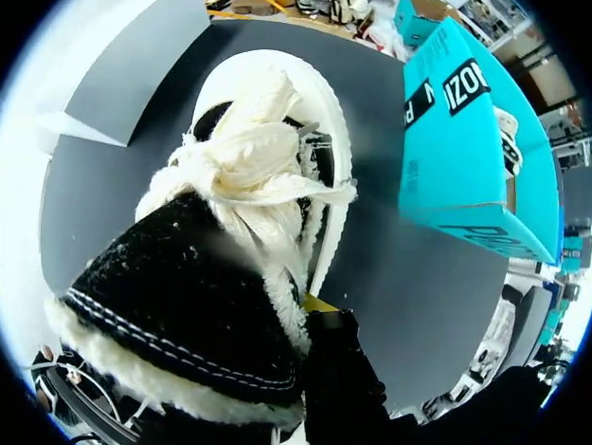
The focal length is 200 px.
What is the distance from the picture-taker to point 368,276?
233 millimetres

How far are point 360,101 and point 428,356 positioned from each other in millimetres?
445

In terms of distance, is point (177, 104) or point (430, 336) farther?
point (430, 336)

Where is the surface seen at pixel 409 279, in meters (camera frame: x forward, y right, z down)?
(0.238, 0.158, 0.079)

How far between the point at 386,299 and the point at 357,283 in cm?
5.4

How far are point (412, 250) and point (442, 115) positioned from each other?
177mm

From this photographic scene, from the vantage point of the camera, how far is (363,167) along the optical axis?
0.234 m

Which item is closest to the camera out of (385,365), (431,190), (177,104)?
(431,190)

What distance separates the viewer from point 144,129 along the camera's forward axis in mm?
210

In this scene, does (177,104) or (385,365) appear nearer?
(177,104)

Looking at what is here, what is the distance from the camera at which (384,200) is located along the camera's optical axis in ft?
0.773

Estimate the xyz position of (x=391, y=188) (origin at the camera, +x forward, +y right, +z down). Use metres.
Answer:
(0.237, 0.125, -0.044)

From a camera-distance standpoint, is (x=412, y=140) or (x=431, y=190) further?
(x=412, y=140)

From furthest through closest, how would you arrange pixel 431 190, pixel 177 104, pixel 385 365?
pixel 385 365, pixel 177 104, pixel 431 190

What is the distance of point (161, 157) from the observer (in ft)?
0.700

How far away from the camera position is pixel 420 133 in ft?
0.649

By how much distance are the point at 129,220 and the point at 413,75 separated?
1.555 feet

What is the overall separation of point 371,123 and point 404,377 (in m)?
0.428

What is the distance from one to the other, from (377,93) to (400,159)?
11.1 cm

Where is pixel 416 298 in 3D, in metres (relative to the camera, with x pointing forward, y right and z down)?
(0.239, 0.176, 0.111)

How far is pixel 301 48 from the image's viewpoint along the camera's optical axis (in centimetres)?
23.0

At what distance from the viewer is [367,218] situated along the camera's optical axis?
0.765 ft

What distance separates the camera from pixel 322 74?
0.232 m
